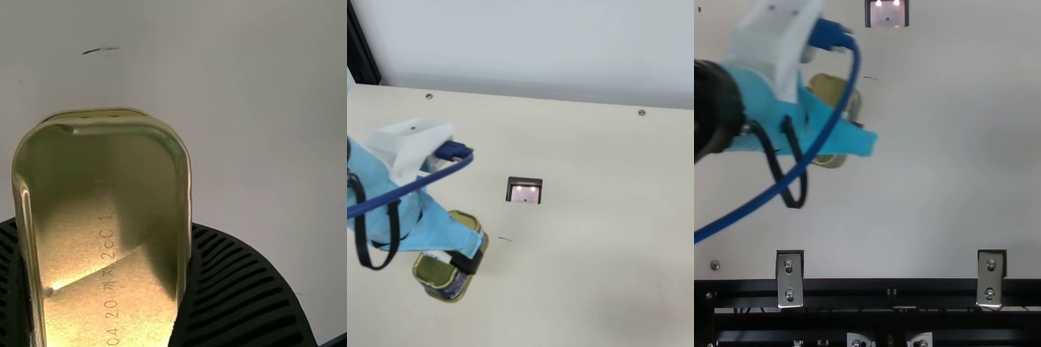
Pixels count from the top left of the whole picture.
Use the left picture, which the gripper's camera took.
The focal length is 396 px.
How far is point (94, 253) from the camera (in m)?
0.11
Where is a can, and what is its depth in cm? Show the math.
Position in the image: (102, 269)
Edge pixels: (27, 267), (190, 253)
Span in pixels = sqrt((190 - 27)^2 + (267 - 253)^2) = 164 px
Actual span: about 4.5 cm
Depth = focal length * actual span / span in pixels = 396 * 4.5 / 164 = 10.9 cm
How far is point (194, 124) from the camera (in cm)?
27.5
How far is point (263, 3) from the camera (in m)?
0.27
